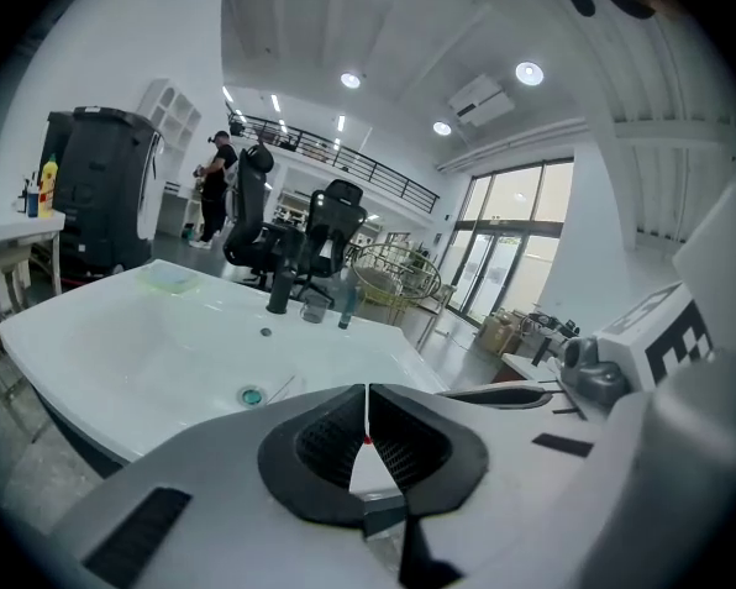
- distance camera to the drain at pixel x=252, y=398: 0.9 ft
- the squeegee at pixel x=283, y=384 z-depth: 1.1 ft
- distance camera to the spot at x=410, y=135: 15.1 ft
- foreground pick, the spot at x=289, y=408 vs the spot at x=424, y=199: The spot at x=289, y=408
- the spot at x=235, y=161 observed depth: 5.6 ft
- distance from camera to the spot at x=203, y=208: 6.0 ft
